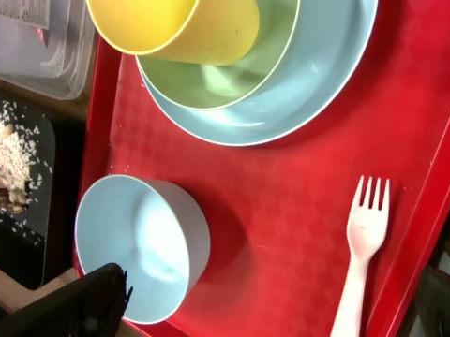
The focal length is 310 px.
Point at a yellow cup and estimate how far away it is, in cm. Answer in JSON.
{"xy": [186, 31], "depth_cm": 14.2}
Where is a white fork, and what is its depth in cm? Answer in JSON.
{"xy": [367, 220], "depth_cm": 20.2}
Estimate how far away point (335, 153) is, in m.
0.210
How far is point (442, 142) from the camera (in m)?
0.184
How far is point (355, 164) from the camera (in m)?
0.206
